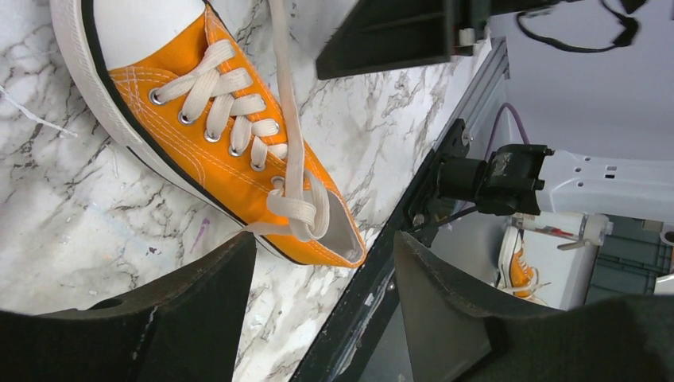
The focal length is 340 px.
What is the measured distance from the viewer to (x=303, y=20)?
0.285 meters

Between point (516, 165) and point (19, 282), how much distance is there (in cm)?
47.0

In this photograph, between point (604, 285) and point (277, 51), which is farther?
point (604, 285)

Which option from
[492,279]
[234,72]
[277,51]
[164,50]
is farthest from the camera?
[492,279]

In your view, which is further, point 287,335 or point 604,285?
point 604,285

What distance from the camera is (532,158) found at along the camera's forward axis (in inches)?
16.66

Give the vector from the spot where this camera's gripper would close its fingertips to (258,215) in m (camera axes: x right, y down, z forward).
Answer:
(-0.047, -0.005, 0.079)

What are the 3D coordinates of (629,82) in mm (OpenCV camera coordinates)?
(480, -187, 566)

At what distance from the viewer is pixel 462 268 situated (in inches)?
26.89

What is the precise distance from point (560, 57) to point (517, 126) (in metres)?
0.190

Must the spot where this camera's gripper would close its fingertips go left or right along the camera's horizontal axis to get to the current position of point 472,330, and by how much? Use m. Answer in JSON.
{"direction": "right", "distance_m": 0.031}

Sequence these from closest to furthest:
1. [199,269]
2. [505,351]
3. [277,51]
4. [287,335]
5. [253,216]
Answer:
[505,351] < [199,269] < [253,216] < [277,51] < [287,335]

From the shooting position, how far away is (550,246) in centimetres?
83.3

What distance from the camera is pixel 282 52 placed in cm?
26.8

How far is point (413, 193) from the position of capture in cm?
47.7

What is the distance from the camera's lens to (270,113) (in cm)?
21.5

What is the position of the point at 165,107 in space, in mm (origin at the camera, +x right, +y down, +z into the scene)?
(-92, -46, 180)

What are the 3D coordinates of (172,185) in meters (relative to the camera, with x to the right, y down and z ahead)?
(-0.111, -0.006, 0.228)

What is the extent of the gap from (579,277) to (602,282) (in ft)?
0.371

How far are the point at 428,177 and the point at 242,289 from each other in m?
0.403

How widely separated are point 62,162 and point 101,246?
0.171 ft

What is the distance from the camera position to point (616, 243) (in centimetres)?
210.4

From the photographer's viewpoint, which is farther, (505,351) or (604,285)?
(604,285)

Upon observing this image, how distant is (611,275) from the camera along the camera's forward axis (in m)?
2.058

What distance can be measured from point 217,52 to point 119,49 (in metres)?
0.045

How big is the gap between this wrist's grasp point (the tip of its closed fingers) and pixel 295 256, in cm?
12.6

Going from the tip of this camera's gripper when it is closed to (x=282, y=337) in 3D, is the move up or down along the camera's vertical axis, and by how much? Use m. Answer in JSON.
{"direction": "down", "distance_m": 0.118}
